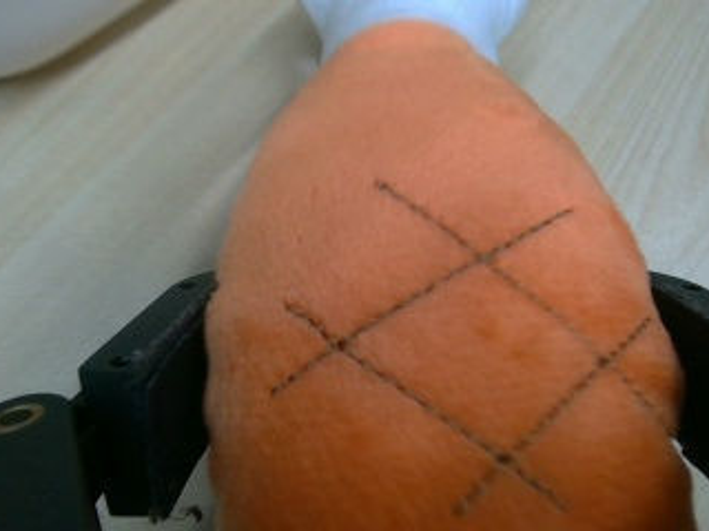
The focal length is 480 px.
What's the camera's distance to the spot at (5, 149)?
120 millimetres
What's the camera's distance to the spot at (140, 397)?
65 millimetres
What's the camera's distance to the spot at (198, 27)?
129 millimetres
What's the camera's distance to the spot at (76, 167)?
119 millimetres
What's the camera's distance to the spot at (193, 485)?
88 millimetres
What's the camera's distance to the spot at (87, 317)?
110 millimetres
